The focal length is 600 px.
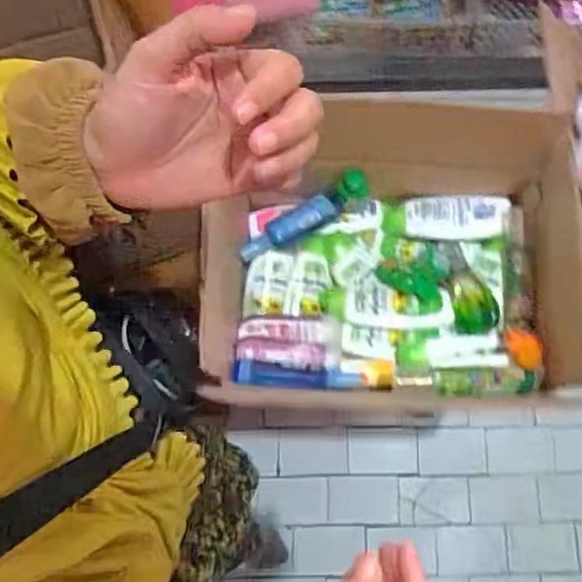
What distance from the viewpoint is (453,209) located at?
2.563ft

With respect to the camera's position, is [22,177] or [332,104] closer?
[22,177]

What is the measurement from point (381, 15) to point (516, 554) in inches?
45.91

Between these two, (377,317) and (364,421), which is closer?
(377,317)

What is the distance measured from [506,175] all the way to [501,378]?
0.257 metres

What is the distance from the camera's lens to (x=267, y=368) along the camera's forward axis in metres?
0.733

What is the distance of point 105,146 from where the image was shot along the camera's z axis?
1.014 ft

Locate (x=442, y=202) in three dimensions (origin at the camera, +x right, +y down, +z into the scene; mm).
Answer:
(209, -121, 799)

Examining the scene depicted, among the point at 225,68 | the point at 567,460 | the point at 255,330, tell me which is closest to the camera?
the point at 225,68

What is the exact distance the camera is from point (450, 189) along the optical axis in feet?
2.584

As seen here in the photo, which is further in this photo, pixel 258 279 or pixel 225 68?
pixel 258 279

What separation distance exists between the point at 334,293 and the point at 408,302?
3.83 inches

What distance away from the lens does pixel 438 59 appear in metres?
1.272

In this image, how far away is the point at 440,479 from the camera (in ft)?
4.117

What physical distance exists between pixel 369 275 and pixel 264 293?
0.143 metres

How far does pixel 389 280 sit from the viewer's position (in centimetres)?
78.1

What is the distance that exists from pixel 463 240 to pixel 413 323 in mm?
130

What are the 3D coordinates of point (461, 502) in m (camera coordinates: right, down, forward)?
(0.365, 0.445, 1.245)

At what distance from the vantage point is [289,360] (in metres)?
0.738

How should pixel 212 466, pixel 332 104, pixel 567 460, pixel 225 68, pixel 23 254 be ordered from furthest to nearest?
pixel 567 460, pixel 212 466, pixel 332 104, pixel 23 254, pixel 225 68

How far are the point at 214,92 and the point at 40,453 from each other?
8.07 inches

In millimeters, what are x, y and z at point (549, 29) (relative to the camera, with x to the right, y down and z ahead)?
(546, -551, 1192)

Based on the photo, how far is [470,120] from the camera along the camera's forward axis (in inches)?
24.26
